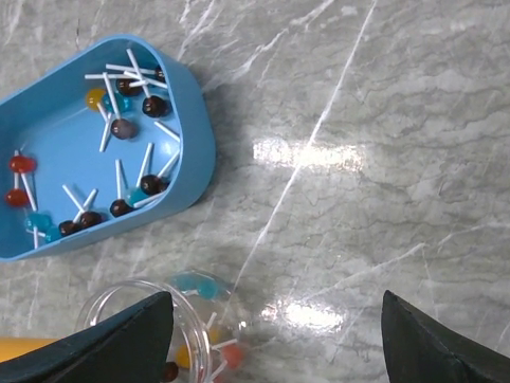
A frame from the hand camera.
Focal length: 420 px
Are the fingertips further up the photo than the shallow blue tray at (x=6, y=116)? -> No.
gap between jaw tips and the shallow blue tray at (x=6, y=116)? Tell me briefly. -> Approximately 0.257 m.
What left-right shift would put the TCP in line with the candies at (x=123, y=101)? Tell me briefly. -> 0.106 m to the left.
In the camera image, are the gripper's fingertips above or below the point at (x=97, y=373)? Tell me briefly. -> The gripper's fingertips appear above the point at (x=97, y=373) in the camera image.
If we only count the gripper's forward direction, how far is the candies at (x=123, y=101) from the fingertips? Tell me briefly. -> The candies at (x=123, y=101): 0.170 m.
